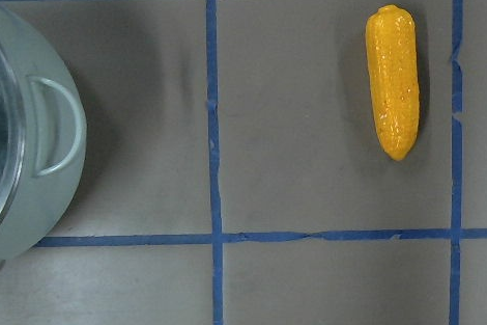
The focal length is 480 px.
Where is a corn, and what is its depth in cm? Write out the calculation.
Position in the image: (391, 27)
Endpoints: (388, 5), (398, 160)
Apparent size = sqrt((398 - 388)^2 + (160 - 5)^2) = 155 px
Actual size ≈ 13.8 cm
Depth = focal length * actual size / apparent size = 480 * 13.8 / 155 = 42.7 cm
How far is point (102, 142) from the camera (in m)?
0.467
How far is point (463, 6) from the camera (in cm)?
45.6
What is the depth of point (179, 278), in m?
0.478
